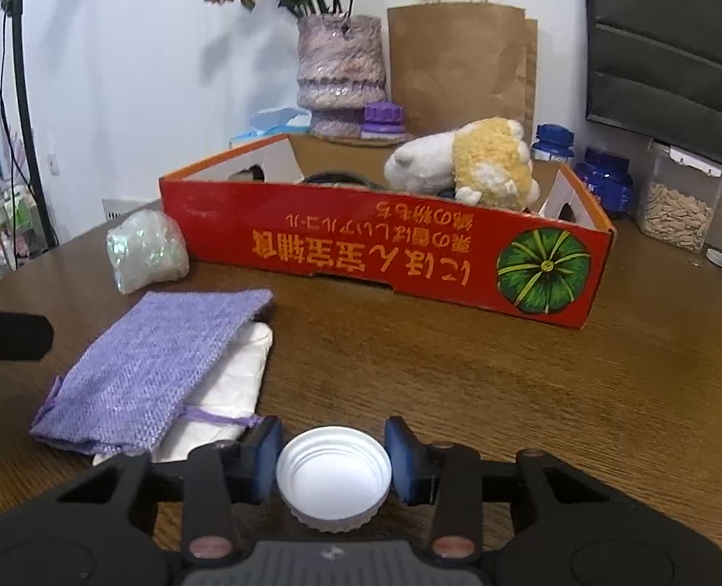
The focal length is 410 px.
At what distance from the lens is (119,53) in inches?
32.93

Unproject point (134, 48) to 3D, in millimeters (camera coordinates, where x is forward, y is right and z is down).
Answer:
(809, -562, -650)

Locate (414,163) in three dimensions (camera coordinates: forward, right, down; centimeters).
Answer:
(31.8, 4.3, -10.4)

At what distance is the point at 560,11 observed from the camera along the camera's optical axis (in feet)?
1.452

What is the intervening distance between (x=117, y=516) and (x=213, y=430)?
10.8cm

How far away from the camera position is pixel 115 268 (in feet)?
0.866

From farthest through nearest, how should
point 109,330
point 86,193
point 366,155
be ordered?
point 86,193, point 366,155, point 109,330

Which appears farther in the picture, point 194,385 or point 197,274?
point 197,274

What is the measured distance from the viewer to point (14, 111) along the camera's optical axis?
1.241 meters

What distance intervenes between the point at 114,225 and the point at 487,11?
0.546 m

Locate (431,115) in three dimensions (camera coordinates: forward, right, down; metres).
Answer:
(0.545, 0.103, -0.254)

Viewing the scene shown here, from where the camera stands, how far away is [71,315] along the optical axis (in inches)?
9.97

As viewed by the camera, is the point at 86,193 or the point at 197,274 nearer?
the point at 197,274

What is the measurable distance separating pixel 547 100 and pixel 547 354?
0.467m

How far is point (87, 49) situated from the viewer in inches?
34.59

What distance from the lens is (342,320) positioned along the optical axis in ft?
0.824

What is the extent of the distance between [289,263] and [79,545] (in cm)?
26.0

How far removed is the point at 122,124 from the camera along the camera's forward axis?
948mm

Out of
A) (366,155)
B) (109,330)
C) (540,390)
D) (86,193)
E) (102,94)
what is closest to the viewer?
(540,390)

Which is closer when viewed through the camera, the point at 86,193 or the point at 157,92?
the point at 157,92

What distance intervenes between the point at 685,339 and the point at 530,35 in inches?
17.51

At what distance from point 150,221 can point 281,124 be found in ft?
1.389

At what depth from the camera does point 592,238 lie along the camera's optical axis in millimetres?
216
